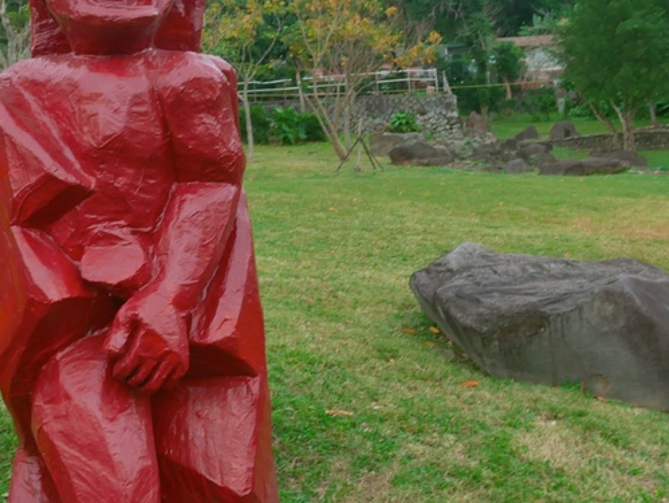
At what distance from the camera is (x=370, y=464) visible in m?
4.43

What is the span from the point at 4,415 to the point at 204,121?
2.22 m

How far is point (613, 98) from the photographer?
2594 cm

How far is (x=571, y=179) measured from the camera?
18141 mm

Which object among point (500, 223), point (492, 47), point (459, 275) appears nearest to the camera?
point (459, 275)

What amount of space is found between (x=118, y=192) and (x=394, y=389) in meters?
2.65

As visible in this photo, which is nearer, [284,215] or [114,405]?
[114,405]

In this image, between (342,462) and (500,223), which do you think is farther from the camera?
(500,223)

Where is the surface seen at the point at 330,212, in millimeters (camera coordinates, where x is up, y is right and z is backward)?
(490, -60, -12084)

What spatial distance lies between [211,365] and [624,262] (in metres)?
4.16

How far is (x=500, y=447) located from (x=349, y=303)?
2783 millimetres

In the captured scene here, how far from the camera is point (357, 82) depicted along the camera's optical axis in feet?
74.5

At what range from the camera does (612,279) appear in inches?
224

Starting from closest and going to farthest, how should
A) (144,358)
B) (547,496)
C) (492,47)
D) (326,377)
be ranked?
(144,358), (547,496), (326,377), (492,47)

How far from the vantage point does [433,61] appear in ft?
108

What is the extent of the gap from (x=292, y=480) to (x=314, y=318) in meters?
2.64

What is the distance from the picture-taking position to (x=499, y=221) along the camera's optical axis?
11579 millimetres

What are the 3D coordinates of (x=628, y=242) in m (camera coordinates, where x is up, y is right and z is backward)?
(0.12, 2.89, -10.05)

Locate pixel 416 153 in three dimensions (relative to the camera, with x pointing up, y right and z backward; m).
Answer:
(2.21, 1.81, -21.82)

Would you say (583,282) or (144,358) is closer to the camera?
(144,358)

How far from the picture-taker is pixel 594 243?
385 inches

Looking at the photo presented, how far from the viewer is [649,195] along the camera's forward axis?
14631 mm

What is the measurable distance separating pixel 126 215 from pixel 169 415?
2.35ft
